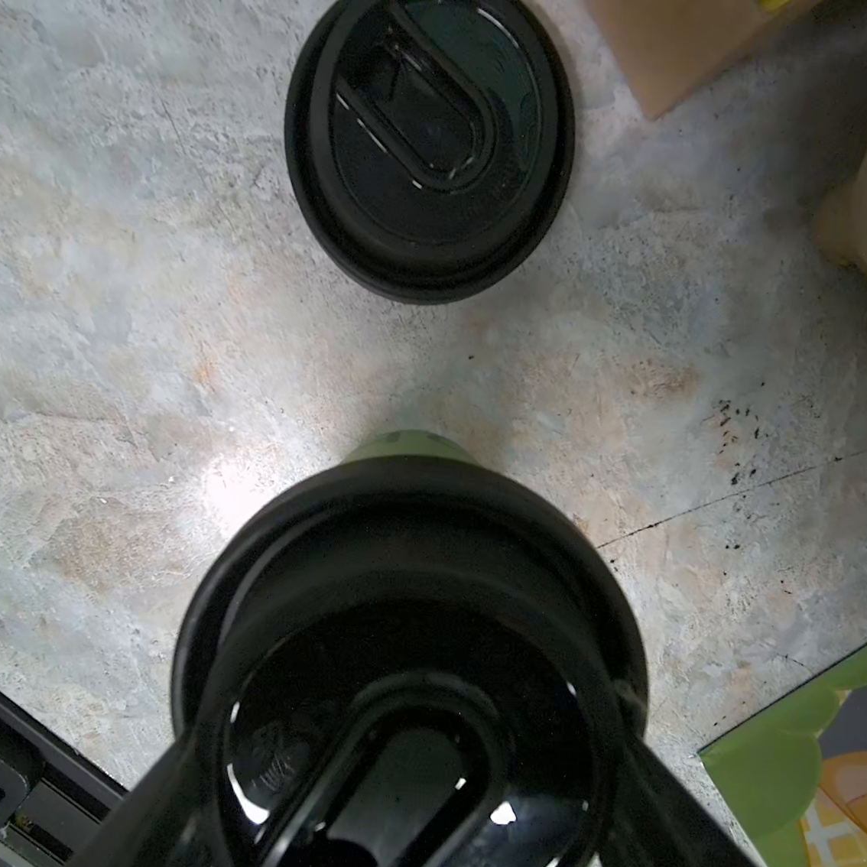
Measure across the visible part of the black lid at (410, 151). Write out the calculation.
True span ≈ 8.7 cm
Endpoints: (287, 151), (573, 151)
Span in pixels = 573 − 287 = 286 px
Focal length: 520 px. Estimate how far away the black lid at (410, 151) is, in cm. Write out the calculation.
Depth = focal length × true span / span in pixels = 520 × 8.7 / 286 = 15.8 cm
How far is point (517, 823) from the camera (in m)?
0.08
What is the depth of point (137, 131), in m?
0.17
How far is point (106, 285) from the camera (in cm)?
18.5
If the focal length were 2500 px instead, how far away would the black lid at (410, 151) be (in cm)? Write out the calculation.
Depth = focal length × true span / span in pixels = 2500 × 8.7 / 286 = 76.0 cm
